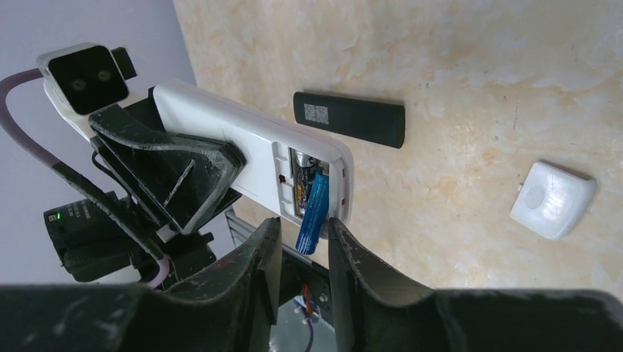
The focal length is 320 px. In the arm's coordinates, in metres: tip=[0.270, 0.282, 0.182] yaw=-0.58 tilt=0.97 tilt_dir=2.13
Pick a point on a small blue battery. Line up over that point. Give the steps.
Small blue battery: pixel (317, 209)
Spot straight below the gripper: (305, 220)
Offset right in the picture ≈ 0.004 m
Offset up in the picture ≈ 0.008 m
Picture right, in the arm's axes = (cos(yaw), sin(yaw)) = (cos(-0.58), sin(-0.58)) = (0.836, -0.548)
Picture up, in the arm's axes = (-sin(yaw), cos(yaw)) = (0.548, 0.836)
Move = offset right × picture right + offset up × picture up = 0.004 × (0.836, -0.548) + 0.008 × (0.548, 0.836) = (0.008, 0.004) m
Target = tip + move = (0.270, 0.282) + (0.008, 0.004) = (0.278, 0.286) m
Length of the move = √(0.008² + 0.004²) = 0.009 m
Lined up already (within 0.02 m)? 0.009 < 0.02, so yes
